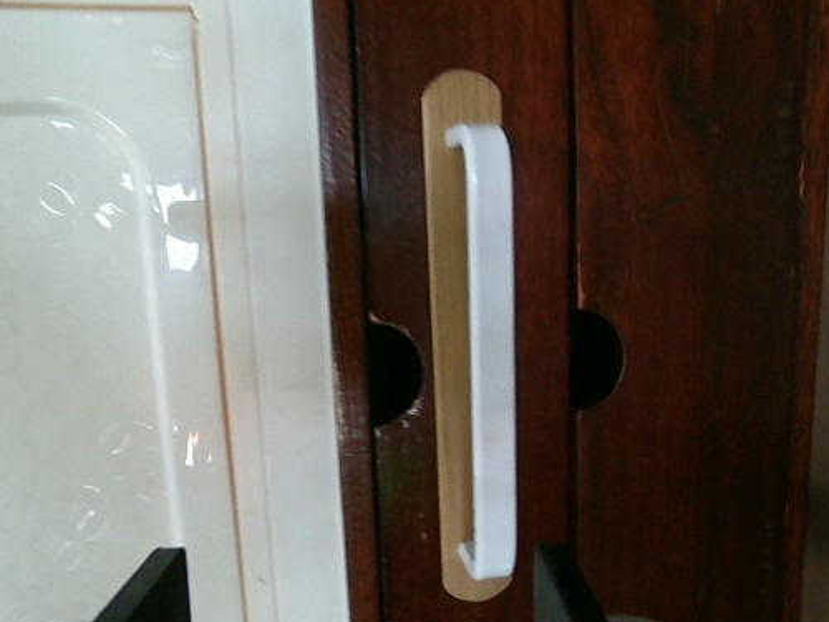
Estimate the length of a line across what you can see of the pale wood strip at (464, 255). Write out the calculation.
Physical size ~ 21.1 cm
Edges: (461, 70), (470, 599)
Apparent size = sqrt((470 - 461)**2 + (599 - 70)**2) = 529 px
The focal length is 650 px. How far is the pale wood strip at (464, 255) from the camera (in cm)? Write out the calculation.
Depth = focal length * physical size / apparent size = 650 * 21.1 / 529 = 25.9 cm
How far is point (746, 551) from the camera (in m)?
0.288
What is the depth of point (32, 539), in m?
0.239
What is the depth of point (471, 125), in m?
0.213
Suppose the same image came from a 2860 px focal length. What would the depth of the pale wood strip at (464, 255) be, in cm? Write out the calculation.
Depth = focal length * physical size / apparent size = 2860 * 21.1 / 529 = 114.1 cm
